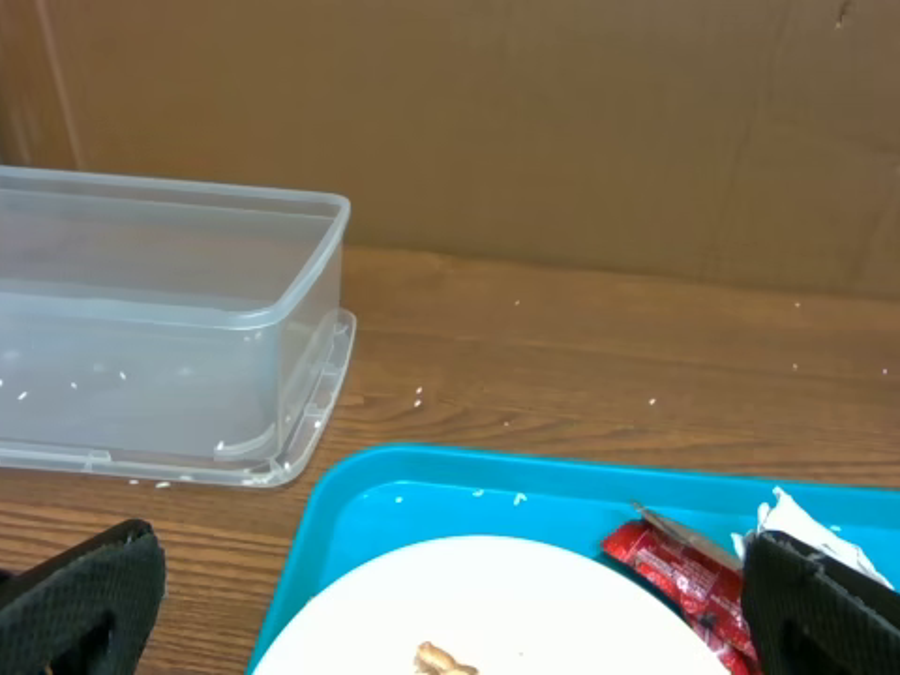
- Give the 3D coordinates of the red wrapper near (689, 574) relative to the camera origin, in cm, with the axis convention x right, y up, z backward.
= (10.6, -10.7, -27.5)
